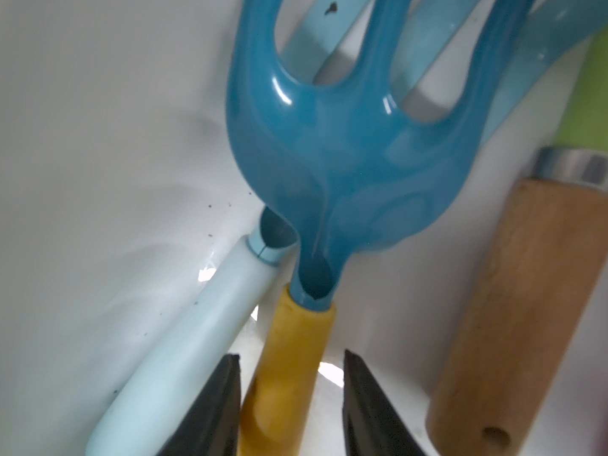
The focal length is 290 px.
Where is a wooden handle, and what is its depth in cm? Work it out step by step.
Location: (279, 394)
Opposite edges: (256, 368), (314, 384)
Apparent span = √((314 - 256)² + (384 - 368)²) = 60 px
Physical span ≈ 1.7 cm
Distance = focal length × physical span / apparent span = 290 × 1.7 / 60 = 8.2 cm
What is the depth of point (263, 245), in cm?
9.3
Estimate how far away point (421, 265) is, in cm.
9.5
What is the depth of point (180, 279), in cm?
10.9
